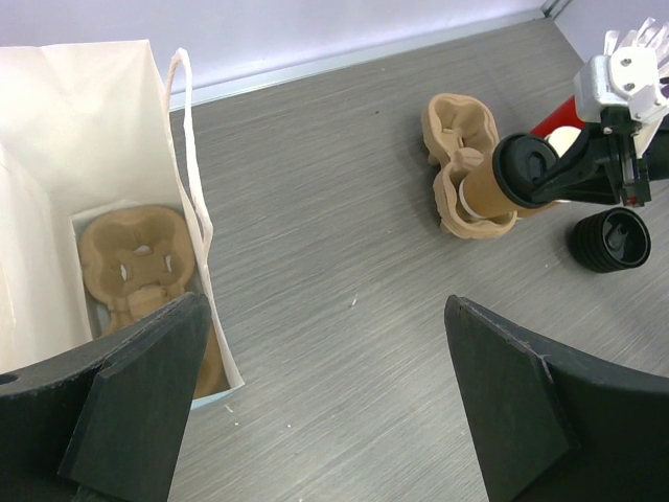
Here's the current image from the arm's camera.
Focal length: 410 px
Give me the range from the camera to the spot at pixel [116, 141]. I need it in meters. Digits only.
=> 0.326
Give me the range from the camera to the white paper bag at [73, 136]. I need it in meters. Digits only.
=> 0.304
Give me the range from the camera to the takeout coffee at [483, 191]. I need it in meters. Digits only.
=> 0.483
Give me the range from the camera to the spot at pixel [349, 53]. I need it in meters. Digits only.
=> 0.653
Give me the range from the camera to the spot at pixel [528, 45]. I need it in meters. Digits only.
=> 0.776
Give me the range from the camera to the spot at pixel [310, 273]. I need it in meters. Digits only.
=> 0.507
